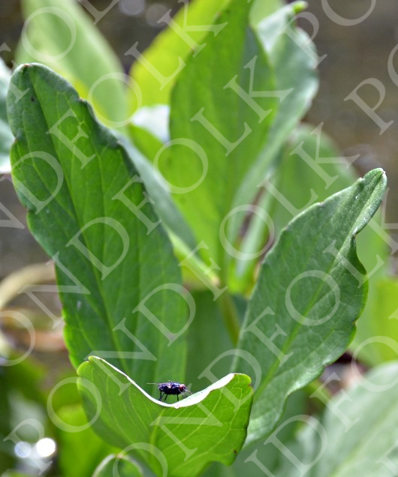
Identify whichever of the black fly at (170, 389) and the green stem at (230, 316) lies farther from the camera.
1: the black fly
2: the green stem
2

What's the distance from my viewpoint to the broad green leaf at (102, 236)?
1: 28.7 cm
2: 20.3 cm
3: 10.2 cm
4: 14.4 cm
2

will need to grip the green stem at (230, 316), how wide is it
0.4 cm

